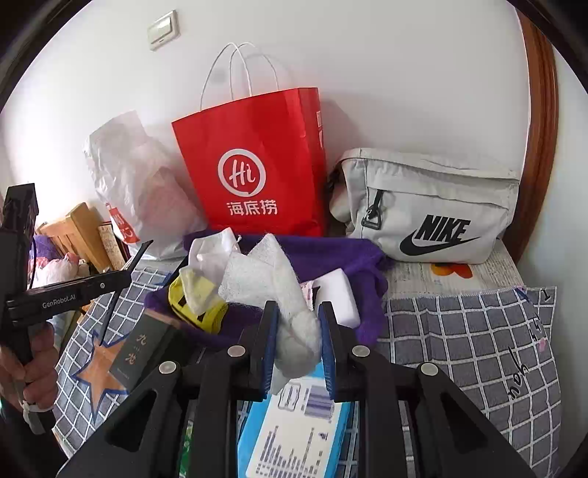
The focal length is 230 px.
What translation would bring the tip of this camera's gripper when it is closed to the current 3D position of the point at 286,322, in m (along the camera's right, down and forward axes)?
(-0.007, -0.002, -0.023)

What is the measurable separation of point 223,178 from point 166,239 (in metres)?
0.181

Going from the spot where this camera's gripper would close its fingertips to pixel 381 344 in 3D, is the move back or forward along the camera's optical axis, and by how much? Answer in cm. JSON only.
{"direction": "forward", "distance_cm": 12.8}

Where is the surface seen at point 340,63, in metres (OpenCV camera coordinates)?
(0.074, -0.329, 0.292)

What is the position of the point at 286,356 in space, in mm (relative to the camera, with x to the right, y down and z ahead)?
(-6, 50, 99)

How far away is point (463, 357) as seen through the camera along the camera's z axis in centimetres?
21.2

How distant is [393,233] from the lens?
32.9 centimetres

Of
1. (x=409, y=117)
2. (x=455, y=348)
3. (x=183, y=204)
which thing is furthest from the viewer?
(x=183, y=204)

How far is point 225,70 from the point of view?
0.322m

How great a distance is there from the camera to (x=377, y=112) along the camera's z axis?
33.9 centimetres

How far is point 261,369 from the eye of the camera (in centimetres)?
7.0

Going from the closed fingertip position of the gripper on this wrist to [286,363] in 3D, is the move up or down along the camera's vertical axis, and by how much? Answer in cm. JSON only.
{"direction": "down", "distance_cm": 1.7}

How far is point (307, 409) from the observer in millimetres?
164

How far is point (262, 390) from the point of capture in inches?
2.53

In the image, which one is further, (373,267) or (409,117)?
(409,117)

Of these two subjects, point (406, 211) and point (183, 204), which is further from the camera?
point (183, 204)

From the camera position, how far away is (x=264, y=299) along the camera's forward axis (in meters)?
0.124

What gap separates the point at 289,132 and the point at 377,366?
0.300m

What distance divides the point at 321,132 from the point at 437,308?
13.37 inches

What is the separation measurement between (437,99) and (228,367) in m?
0.480

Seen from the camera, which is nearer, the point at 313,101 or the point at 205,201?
the point at 313,101

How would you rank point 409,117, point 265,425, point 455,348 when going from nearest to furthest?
point 265,425, point 455,348, point 409,117

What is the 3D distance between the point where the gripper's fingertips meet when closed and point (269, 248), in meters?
0.042

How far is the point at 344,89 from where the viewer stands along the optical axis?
1.065 feet

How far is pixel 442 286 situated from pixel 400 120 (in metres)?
0.301

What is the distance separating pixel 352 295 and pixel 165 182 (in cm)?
40.2

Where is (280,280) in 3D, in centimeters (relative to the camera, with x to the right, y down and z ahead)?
(-1.0, 1.6, 11.9)
